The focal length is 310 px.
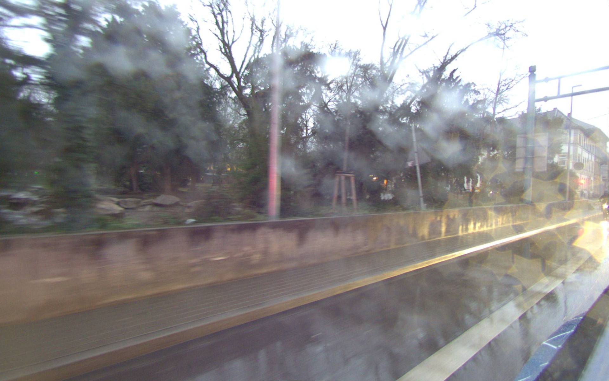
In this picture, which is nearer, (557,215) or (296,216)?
(296,216)

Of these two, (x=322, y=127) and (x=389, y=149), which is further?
(x=322, y=127)

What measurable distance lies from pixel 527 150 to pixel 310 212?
13.4 metres

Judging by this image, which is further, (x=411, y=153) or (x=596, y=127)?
(x=596, y=127)

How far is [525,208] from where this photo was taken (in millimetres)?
13642

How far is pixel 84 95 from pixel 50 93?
0.54 m

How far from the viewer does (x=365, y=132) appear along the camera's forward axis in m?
13.4

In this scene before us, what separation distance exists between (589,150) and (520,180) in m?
58.4

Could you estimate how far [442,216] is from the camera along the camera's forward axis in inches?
341

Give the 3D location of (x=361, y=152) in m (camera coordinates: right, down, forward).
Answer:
(2.57, -1.39, 13.24)

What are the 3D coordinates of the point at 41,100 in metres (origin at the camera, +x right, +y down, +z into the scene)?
(-4.83, -1.55, 5.88)

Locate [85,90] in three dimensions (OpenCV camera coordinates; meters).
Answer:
(-3.71, -1.59, 5.42)

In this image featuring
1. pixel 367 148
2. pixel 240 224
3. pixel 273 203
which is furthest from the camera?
pixel 367 148

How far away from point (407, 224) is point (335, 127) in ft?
27.8

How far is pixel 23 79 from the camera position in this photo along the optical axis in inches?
186

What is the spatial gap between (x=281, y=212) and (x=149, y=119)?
12693mm

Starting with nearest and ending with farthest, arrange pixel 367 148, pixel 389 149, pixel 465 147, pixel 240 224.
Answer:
pixel 240 224
pixel 389 149
pixel 367 148
pixel 465 147

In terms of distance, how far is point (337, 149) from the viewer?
46.1ft

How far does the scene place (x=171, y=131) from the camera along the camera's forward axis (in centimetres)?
1926

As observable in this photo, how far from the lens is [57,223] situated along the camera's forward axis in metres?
4.94

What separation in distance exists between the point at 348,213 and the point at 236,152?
13.4 feet

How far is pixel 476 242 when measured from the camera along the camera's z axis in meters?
8.15

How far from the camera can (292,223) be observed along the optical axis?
9.14 metres
